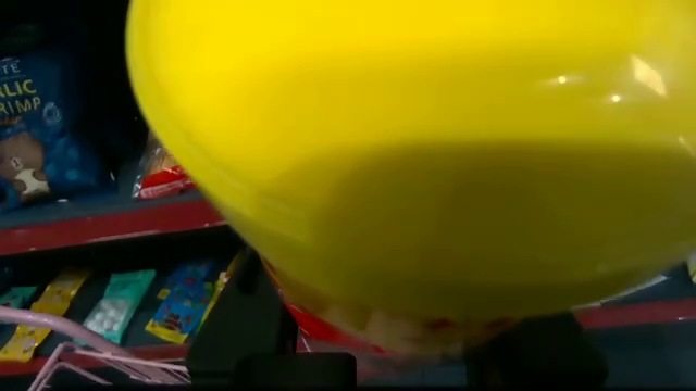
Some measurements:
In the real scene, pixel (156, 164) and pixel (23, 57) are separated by 29 cm, point to point.
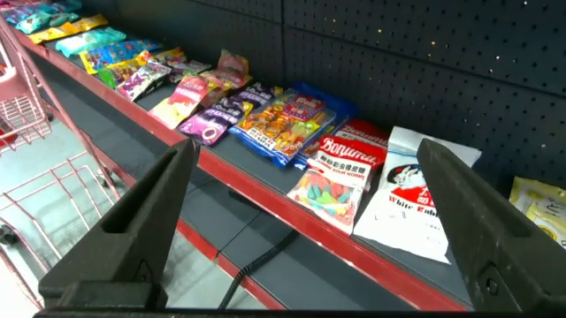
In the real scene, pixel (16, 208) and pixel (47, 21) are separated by 75 cm, point to point.
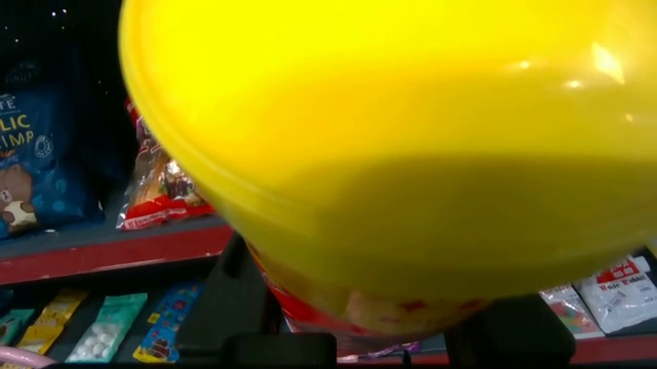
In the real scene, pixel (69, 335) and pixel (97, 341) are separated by 15 cm, point to point.
